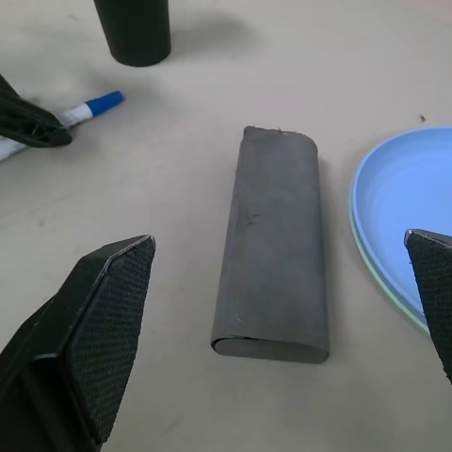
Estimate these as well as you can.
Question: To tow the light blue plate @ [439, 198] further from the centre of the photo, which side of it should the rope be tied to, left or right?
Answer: right

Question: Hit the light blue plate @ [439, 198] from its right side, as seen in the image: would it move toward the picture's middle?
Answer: yes

